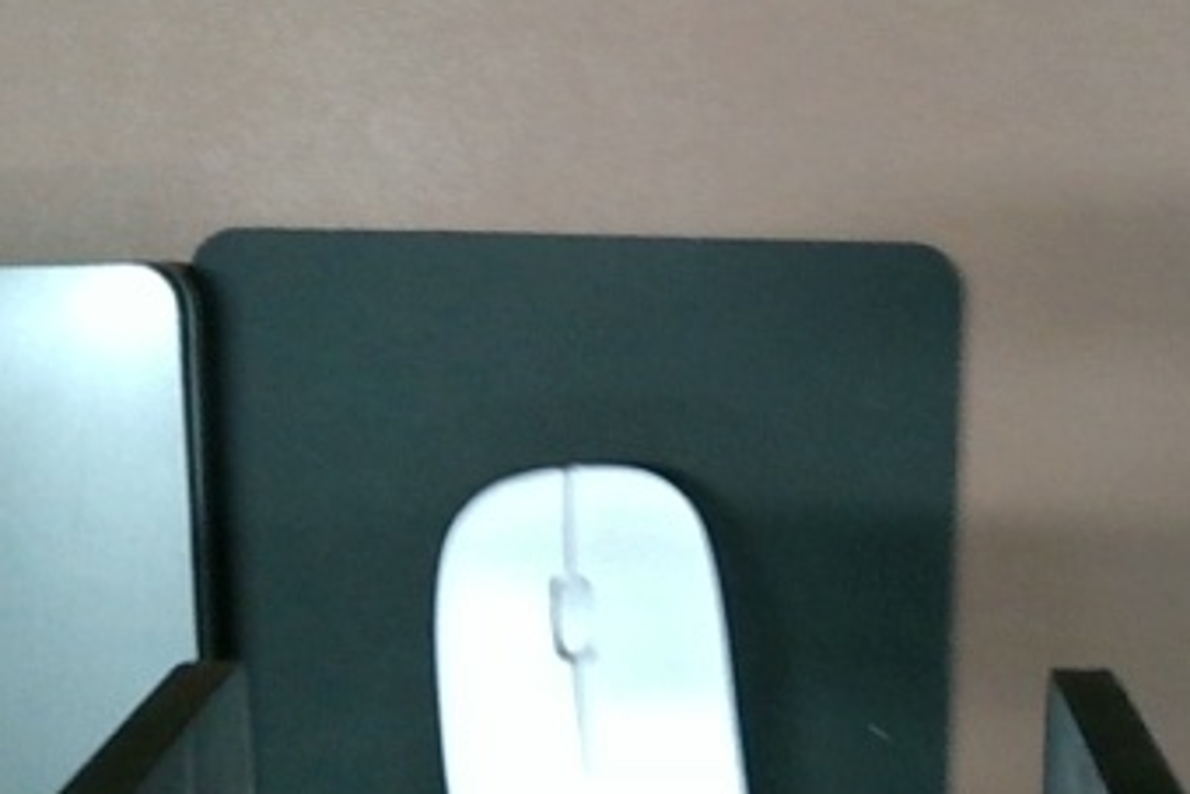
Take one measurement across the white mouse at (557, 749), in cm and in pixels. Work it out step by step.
Physical span ≈ 6.0 cm
Endpoints: (441, 765), (736, 727)
Span in the image = √((736 - 441)² + (765 - 727)²) = 297 px
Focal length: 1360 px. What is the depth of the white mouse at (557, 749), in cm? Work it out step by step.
Distance from the camera = focal length × physical span / span in the image = 1360 × 6.0 / 297 = 27.5 cm
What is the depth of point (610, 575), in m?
0.270
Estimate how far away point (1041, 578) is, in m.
0.276
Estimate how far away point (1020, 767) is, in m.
0.278
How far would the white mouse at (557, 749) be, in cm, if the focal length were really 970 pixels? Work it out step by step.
Distance from the camera = focal length × physical span / span in the image = 970 × 6.0 / 297 = 19.6 cm
